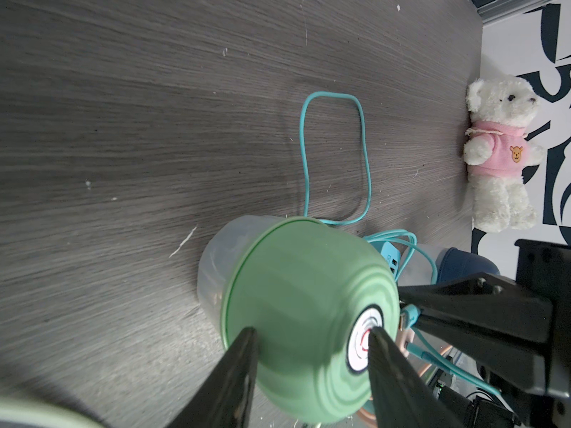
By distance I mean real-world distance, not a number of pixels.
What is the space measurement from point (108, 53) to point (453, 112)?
53.0cm

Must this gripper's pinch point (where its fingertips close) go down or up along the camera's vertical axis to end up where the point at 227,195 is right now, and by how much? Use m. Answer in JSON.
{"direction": "up", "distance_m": 0.060}

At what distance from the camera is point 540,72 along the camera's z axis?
483 millimetres

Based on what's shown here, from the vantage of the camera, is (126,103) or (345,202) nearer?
(126,103)

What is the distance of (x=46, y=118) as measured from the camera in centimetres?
11.9

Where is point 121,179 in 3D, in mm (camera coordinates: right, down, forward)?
(-87, -17, 138)

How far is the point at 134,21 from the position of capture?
0.437 feet

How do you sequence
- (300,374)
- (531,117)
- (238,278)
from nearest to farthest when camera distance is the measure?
(300,374) → (238,278) → (531,117)

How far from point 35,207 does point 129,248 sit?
4.0cm

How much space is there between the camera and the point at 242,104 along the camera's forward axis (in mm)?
174

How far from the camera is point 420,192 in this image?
1.216 ft

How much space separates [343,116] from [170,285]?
0.207m

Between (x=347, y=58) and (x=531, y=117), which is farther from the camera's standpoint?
(x=531, y=117)

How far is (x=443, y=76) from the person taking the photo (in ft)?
1.277

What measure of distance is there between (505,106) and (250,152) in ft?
1.828

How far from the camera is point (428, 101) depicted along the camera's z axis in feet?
1.182

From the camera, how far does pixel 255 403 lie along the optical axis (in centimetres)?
20.9

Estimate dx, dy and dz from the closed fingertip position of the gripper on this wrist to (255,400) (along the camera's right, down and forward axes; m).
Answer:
(-0.034, 0.099, 0.113)

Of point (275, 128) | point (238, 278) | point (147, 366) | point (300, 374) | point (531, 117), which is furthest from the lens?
point (531, 117)

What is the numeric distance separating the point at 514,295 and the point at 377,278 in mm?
90

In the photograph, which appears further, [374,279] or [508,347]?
[508,347]

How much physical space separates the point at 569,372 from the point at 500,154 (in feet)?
1.637

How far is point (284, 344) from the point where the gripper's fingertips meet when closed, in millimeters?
15

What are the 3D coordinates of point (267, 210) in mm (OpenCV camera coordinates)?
(-13, -3, 196)

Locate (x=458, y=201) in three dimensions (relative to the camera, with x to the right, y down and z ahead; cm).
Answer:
(38.6, -2.6, 49.5)

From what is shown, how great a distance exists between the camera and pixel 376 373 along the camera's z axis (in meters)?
0.084

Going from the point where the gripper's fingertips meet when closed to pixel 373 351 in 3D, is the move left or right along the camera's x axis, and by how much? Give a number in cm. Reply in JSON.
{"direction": "right", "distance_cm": 2.2}
